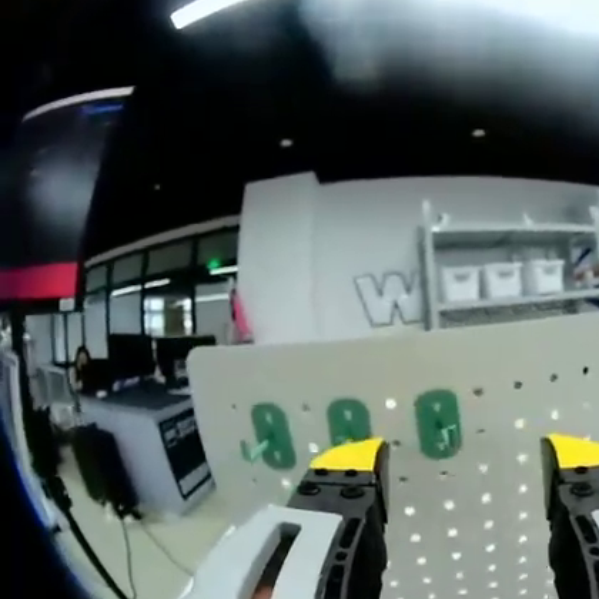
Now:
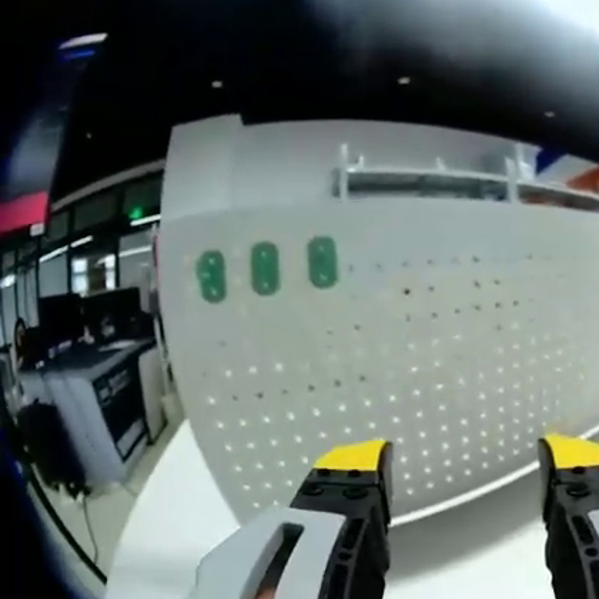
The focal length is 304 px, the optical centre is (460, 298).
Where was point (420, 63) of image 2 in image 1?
[489, 117]
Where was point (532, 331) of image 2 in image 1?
out of view
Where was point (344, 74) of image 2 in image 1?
[417, 130]
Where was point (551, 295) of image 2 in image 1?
out of view
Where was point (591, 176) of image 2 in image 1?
out of view
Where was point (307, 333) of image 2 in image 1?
[418, 508]
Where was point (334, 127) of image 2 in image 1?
[413, 184]
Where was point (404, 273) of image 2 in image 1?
[552, 425]
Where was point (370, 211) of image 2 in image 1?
[506, 346]
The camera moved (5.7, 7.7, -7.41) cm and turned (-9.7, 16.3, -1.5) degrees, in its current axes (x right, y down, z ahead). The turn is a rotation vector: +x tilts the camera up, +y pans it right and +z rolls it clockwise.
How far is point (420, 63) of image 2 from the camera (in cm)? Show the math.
Same point in image 1: (489, 117)
Lens distortion: too large to triangulate
Estimated depth ≈ 180.5 cm
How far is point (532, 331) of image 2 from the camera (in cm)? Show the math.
Same point in image 1: out of view, so can't triangulate
Estimated depth ≈ 36.7 cm
